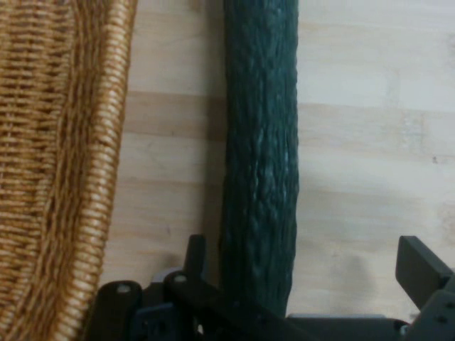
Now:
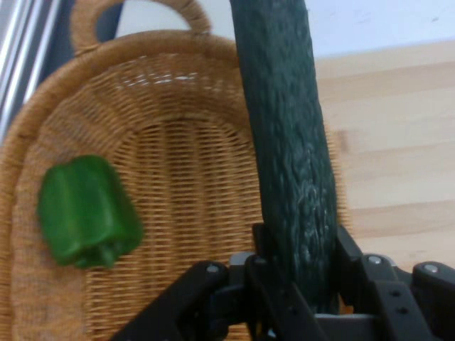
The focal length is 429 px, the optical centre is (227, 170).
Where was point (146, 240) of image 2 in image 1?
out of view
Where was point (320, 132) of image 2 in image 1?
moved
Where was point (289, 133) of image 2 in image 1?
moved
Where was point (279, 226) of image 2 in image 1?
moved
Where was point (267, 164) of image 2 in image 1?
moved
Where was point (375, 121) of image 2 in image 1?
out of view
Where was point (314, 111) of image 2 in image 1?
moved
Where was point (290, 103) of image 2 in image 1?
moved
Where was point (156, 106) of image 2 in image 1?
out of view
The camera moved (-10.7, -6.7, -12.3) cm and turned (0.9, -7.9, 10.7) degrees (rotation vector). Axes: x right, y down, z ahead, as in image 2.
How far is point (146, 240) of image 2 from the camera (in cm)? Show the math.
In image 1: out of view, so can't triangulate
Estimated depth: about 34.5 cm
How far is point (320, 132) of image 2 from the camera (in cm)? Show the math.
In image 1: it moved, so can't triangulate
Estimated depth: about 15.4 cm
